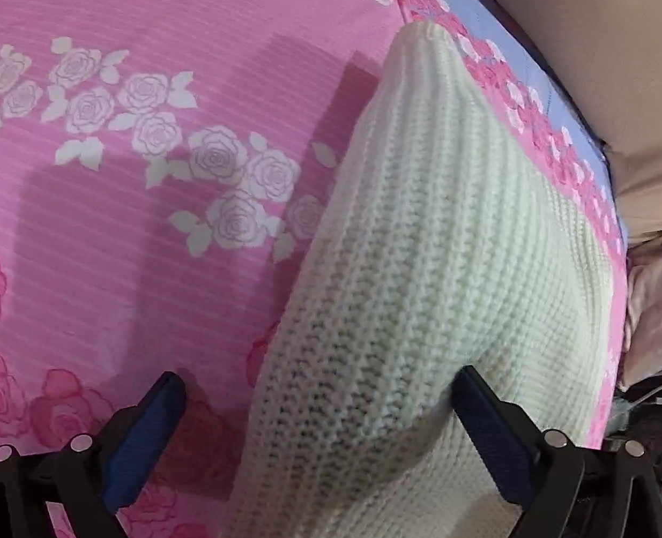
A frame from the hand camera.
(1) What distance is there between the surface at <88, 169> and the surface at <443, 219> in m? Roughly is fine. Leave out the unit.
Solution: 0.12
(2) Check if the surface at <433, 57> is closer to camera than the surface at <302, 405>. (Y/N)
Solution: N
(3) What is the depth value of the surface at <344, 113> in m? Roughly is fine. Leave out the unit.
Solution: 0.16
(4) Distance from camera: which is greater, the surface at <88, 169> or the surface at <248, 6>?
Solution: surface at <248, 6>
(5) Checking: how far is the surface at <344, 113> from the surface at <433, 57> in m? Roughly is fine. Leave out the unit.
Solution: 0.06
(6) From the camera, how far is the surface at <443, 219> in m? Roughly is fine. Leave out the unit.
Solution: 0.09
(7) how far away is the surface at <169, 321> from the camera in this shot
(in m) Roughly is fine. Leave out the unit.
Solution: 0.11
